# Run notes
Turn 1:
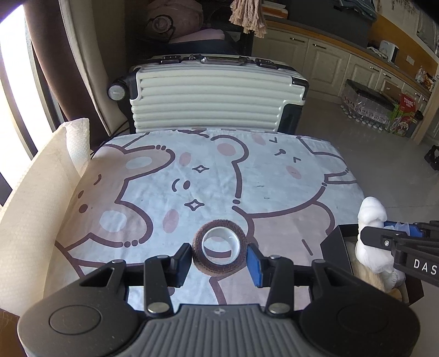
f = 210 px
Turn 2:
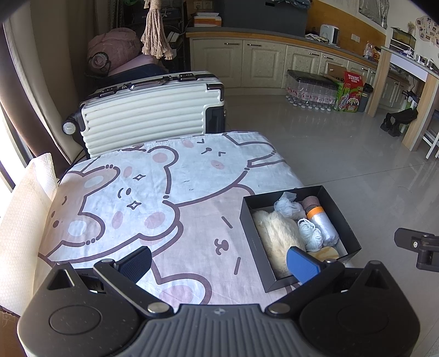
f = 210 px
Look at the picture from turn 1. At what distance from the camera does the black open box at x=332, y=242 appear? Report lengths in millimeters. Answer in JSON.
{"value_mm": 306}
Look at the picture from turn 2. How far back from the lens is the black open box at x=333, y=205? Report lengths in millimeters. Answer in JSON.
{"value_mm": 399}
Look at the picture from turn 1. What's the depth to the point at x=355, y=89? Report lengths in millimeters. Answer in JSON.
{"value_mm": 1015}
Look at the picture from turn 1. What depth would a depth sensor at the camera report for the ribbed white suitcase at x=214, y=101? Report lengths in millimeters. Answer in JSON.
{"value_mm": 495}
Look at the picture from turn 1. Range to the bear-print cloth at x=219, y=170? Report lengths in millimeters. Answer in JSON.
{"value_mm": 460}
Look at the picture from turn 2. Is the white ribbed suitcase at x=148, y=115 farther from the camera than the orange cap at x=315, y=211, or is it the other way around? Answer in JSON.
{"value": "white ribbed suitcase"}
